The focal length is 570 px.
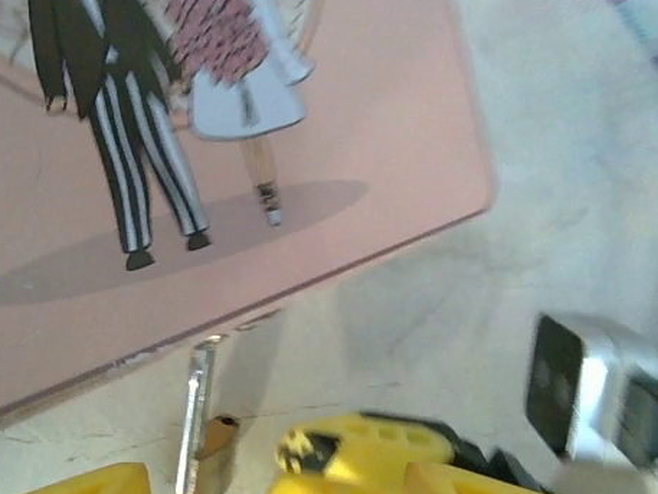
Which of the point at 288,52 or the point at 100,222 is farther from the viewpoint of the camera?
the point at 288,52

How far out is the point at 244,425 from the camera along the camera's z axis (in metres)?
0.225

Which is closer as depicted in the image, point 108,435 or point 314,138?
point 314,138

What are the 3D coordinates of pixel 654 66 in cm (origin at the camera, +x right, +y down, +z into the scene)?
(37.5, -20.8, 70.4)

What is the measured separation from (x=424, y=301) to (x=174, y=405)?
166 mm

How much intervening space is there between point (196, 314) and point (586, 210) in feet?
1.533

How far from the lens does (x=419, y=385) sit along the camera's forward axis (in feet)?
1.026

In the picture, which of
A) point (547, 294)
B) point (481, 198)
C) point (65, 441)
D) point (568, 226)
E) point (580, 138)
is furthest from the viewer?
point (580, 138)

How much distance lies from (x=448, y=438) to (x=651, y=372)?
0.249ft

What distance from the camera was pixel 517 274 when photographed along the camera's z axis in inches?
16.04

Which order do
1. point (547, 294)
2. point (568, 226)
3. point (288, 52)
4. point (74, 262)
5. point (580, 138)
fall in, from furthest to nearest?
point (580, 138) → point (568, 226) → point (547, 294) → point (288, 52) → point (74, 262)

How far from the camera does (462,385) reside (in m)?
0.343

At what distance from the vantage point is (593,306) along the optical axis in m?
0.500

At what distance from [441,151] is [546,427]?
0.102m

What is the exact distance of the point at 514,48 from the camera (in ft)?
1.454

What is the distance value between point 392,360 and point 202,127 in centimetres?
20.2

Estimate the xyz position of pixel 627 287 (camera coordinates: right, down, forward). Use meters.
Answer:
(0.282, 0.039, 0.563)

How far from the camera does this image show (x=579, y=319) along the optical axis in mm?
201

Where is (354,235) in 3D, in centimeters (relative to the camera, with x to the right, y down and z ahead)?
(0.7, -0.3, 15.7)

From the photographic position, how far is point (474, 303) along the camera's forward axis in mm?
362

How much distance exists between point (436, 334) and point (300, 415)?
11.3 cm

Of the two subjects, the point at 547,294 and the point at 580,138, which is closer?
the point at 547,294

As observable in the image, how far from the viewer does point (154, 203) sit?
11.5cm
